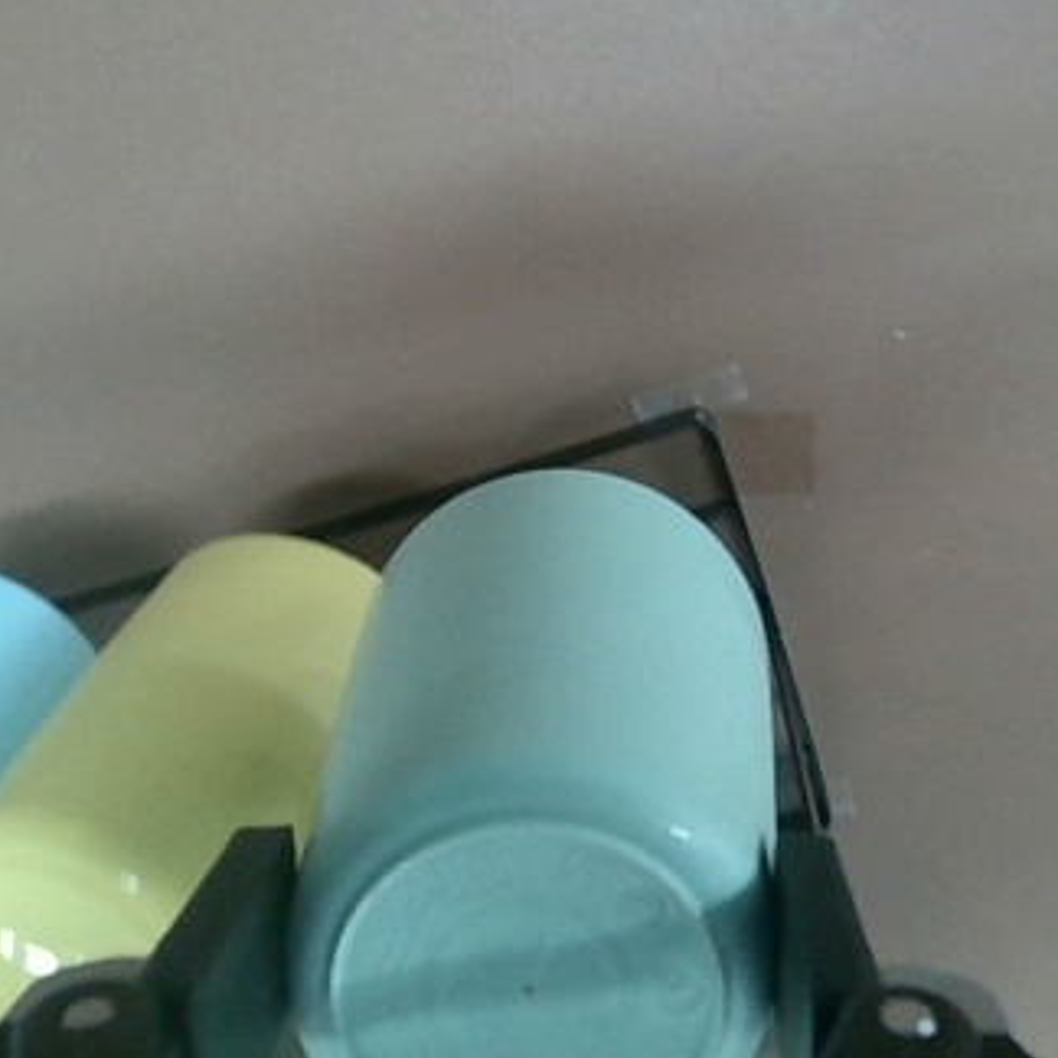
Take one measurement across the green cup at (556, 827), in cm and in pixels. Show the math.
Real size ≈ 5.2 cm
Endpoints: (318, 815), (774, 838)
Apparent size = sqrt((774 - 318)^2 + (838 - 815)^2) = 457 px
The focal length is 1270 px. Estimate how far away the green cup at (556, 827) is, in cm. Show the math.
Depth = focal length * real size / apparent size = 1270 * 5.2 / 457 = 14.5 cm
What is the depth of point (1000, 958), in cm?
39.6
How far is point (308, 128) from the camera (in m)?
0.321
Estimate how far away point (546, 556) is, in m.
0.183
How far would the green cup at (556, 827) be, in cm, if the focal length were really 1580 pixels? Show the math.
Depth = focal length * real size / apparent size = 1580 * 5.2 / 457 = 18.0 cm
